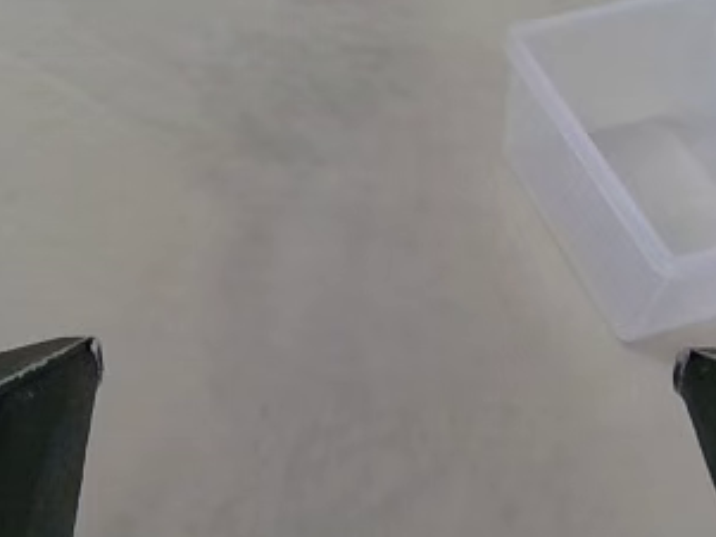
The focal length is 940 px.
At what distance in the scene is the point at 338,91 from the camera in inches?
11.74

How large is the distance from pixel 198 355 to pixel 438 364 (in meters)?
0.061

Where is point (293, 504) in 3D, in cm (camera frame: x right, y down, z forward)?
(-1.5, 5.4, 21.3)

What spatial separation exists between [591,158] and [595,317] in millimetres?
42

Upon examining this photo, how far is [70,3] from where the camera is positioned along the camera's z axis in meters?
0.312

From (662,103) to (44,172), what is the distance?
0.187 metres

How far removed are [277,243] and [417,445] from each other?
0.231ft

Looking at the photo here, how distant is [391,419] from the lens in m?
0.229

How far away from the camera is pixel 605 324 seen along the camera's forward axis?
25.0 centimetres

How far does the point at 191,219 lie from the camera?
262mm

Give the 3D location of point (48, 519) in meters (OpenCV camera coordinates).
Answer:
(-0.028, 0.023, 0.083)

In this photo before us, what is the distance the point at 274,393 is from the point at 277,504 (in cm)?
2.9

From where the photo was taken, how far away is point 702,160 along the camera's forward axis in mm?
284

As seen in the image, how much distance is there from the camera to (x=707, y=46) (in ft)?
0.944

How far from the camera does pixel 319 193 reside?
0.891ft

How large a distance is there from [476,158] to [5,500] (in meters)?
0.228

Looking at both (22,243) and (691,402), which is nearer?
(691,402)

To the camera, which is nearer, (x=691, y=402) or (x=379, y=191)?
(x=691, y=402)

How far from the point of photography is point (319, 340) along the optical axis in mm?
242

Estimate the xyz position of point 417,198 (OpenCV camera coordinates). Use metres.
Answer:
(0.017, -0.020, 0.274)
